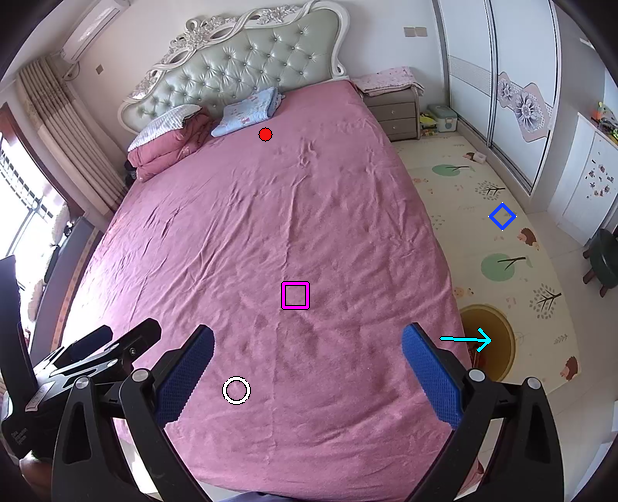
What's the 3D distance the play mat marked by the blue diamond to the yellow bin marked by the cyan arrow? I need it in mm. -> 793 mm
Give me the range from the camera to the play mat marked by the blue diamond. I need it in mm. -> 1004 mm
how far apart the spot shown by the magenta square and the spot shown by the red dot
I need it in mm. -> 993 mm
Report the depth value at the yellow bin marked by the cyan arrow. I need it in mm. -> 644 mm
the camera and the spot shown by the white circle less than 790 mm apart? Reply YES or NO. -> YES
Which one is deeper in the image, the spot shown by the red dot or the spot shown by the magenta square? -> The spot shown by the red dot
